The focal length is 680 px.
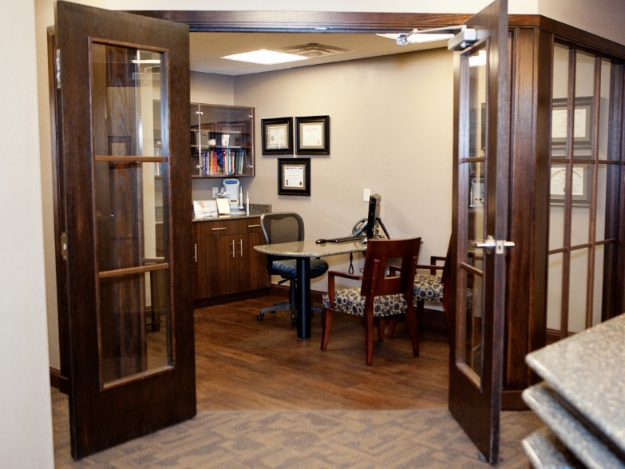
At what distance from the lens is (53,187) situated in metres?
3.88

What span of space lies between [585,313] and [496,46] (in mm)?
1911

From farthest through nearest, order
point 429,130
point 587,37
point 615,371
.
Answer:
point 429,130 > point 587,37 > point 615,371

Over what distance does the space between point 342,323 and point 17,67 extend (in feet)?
13.1

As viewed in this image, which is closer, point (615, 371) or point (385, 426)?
point (615, 371)

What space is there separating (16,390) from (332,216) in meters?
4.53

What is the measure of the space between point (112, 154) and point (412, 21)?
163cm

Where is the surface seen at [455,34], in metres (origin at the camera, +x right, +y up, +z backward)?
(0.73, 1.02, -3.45)

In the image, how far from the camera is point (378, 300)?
460cm

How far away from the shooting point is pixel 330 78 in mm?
6431

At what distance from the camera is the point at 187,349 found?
3475 mm

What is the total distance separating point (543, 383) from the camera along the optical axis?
188cm

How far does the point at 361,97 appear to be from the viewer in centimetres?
619

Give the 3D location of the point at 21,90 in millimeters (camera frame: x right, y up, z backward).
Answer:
(-934, 461, -2198)

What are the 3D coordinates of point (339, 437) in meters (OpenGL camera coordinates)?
(0.13, -0.99, -3.30)

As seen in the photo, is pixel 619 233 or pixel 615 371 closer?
pixel 615 371

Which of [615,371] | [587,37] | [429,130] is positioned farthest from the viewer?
[429,130]

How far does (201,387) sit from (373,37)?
2.86 metres

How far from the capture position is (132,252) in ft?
10.7

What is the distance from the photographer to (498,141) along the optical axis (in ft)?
9.19

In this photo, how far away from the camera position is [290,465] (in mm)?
2982

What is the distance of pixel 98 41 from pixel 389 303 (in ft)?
8.31

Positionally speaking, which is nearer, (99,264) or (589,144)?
(99,264)
